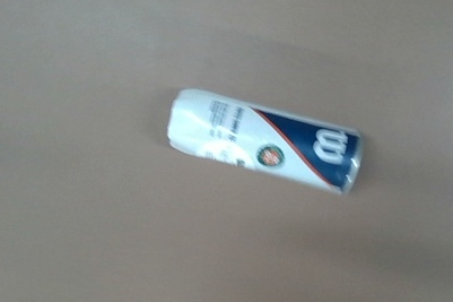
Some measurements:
* **est. length of the tube located at (266, 139) (cm):** 21.4
* **required jaw opening for the tube located at (266, 139) (cm):** 7.0
